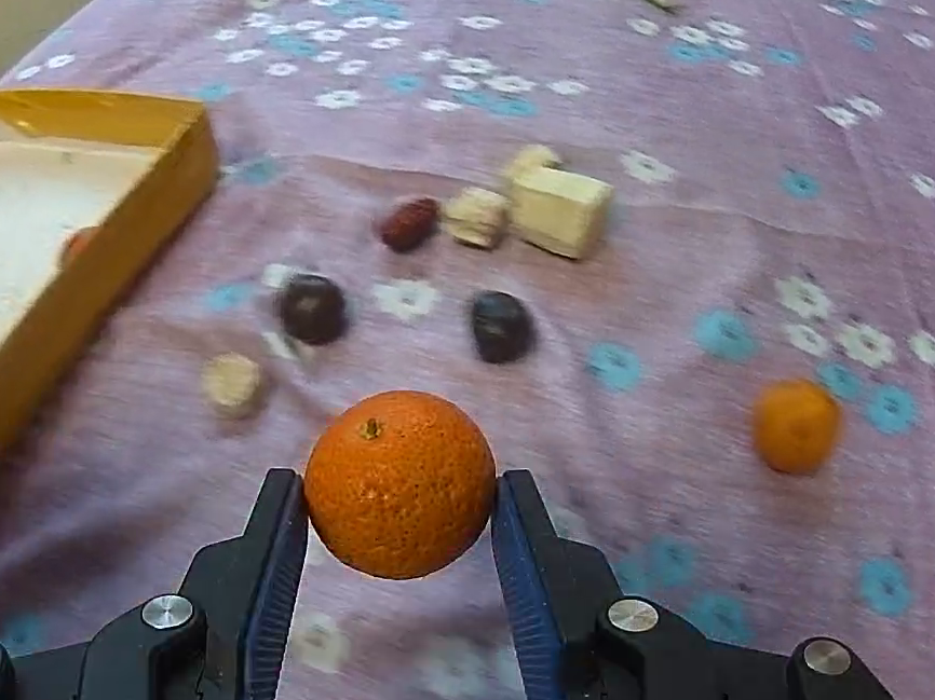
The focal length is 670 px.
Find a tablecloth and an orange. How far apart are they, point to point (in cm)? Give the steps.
Tablecloth: at (788, 577), depth ≈ 17.1 cm
Orange: at (401, 482), depth ≈ 10.7 cm
Offset across the image ≈ 13.6 cm
Depth offset = 17.1 - 10.7 = 6.4 cm
Straight-line distance = √(offset across the image² + depth offset²) = √(13.6² + 6.4²) = 15.0 cm
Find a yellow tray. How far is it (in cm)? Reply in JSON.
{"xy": [136, 232], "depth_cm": 28.7}
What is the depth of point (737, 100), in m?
0.34
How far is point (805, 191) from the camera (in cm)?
28.4
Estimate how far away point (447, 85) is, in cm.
37.4
